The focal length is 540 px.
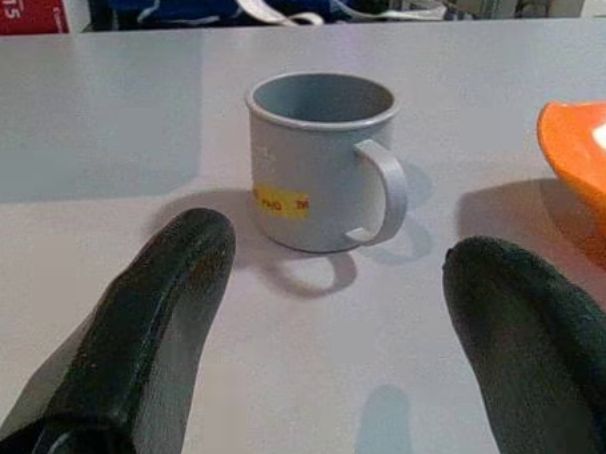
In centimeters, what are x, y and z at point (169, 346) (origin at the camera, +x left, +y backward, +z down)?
(1.7, -7.0, 1.5)

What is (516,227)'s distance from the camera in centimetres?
33.0

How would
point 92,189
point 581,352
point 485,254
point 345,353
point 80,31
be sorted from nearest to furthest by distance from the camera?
1. point 581,352
2. point 485,254
3. point 345,353
4. point 92,189
5. point 80,31

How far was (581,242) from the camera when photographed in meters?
0.316

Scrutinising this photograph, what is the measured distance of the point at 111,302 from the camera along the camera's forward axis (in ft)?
0.229

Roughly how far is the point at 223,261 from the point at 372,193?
0.609ft

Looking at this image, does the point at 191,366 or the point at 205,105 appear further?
the point at 205,105

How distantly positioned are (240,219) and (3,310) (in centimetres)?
13.7

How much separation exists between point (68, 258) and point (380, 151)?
0.180m

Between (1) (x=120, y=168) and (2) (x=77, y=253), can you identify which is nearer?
(2) (x=77, y=253)

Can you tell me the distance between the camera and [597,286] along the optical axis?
284 millimetres

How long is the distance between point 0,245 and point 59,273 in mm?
50

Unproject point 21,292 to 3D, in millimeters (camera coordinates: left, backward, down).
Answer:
(144, -277, 33)

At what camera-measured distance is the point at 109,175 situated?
1.252ft

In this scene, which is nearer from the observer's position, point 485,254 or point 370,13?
point 485,254

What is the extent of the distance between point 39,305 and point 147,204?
0.332 ft

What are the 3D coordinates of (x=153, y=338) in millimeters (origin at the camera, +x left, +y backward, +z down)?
(18, -65, 13)

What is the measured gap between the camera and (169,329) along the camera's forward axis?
0.228ft

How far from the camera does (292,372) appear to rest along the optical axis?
0.774 ft

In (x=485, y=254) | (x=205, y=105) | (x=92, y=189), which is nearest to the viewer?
(x=485, y=254)

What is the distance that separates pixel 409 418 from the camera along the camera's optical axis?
217mm

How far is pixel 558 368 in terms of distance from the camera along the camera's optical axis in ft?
0.224

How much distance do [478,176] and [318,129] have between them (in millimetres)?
169
